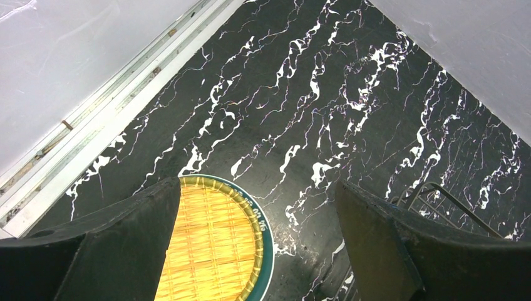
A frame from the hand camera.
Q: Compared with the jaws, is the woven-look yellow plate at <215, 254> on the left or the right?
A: left
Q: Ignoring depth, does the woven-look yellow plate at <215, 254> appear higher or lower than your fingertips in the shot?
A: lower
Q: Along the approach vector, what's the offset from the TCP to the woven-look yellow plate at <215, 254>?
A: around 38 mm
